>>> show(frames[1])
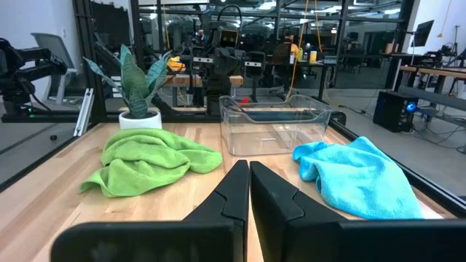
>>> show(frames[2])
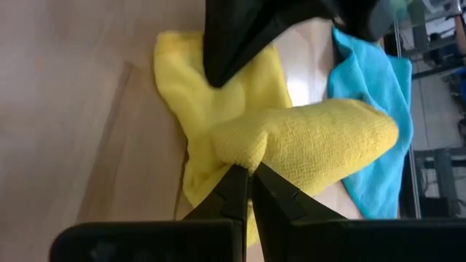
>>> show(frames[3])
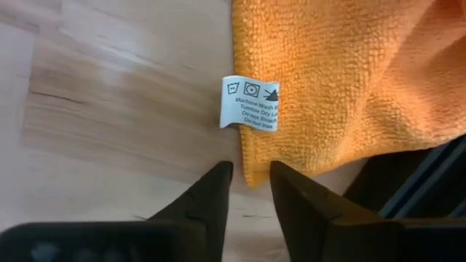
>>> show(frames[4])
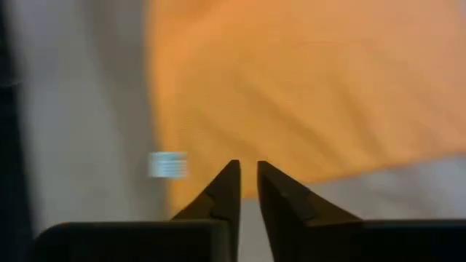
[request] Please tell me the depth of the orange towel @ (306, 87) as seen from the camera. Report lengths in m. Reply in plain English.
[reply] Approximately 0.24 m.
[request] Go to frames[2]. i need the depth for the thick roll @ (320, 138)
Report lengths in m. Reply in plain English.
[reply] Close to 0.12 m.
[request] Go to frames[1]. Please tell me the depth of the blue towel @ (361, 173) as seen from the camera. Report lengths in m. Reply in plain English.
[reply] Roughly 0.43 m from the viewpoint.
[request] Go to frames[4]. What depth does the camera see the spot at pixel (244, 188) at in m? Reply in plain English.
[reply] About 0.20 m.
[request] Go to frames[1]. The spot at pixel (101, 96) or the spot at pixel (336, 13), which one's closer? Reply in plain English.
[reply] The spot at pixel (101, 96), it seems.
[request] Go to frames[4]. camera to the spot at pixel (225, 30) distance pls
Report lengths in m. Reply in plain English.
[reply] 0.25 m from the camera.
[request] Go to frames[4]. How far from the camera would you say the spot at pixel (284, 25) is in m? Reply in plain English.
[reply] Close to 0.26 m.
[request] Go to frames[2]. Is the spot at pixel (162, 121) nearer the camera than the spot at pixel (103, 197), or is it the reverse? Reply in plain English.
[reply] That's the spot at pixel (103, 197).
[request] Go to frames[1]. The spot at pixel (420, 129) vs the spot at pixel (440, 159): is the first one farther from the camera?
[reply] yes
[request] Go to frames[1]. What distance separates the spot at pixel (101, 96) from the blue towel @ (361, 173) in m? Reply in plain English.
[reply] Estimated: 0.71 m.
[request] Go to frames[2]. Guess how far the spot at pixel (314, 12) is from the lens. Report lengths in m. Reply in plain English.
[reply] Its depth is about 0.12 m.
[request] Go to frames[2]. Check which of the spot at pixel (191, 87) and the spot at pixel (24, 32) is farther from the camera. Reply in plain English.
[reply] Probably the spot at pixel (191, 87).
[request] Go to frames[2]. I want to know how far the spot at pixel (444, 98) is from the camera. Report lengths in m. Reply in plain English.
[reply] It's 4.02 m away.
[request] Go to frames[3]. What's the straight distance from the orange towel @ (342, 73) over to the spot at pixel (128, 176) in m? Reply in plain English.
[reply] My estimate is 0.08 m.
